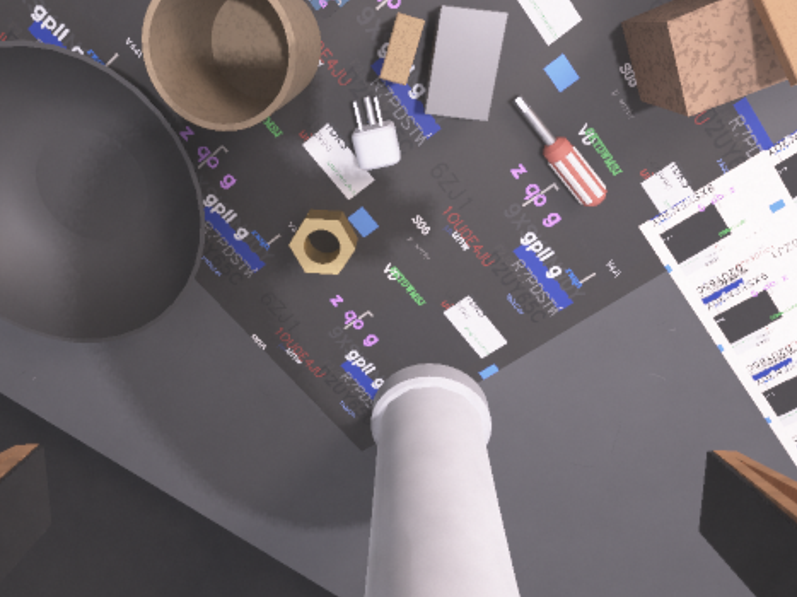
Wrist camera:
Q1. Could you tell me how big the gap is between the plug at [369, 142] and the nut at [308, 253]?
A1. 1.5 inches.

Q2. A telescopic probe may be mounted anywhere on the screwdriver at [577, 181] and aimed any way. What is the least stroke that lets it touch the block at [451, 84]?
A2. 0.6 inches.

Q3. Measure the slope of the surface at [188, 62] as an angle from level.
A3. 89°.

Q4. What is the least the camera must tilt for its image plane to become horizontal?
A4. 27°.

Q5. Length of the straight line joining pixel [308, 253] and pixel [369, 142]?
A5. 3.5 inches.

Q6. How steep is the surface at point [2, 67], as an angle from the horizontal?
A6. 56°.

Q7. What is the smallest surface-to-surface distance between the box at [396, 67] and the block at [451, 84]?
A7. 0.3 inches.

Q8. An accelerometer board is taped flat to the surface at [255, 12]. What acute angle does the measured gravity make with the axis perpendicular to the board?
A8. 0°.

